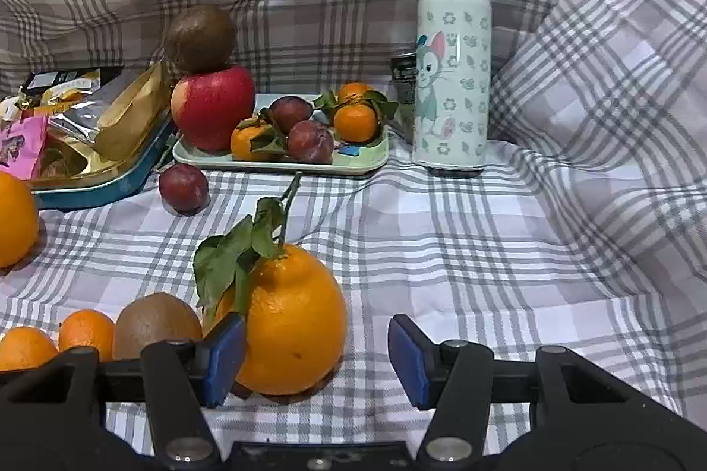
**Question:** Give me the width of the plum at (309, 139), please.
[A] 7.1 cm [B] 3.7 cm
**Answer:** [B] 3.7 cm

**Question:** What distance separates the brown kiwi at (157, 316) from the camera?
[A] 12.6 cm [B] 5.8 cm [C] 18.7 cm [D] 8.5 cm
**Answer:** [C] 18.7 cm

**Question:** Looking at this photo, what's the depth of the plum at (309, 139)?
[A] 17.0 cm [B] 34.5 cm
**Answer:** [B] 34.5 cm

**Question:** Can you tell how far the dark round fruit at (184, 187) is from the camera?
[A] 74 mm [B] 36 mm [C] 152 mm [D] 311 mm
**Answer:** [D] 311 mm

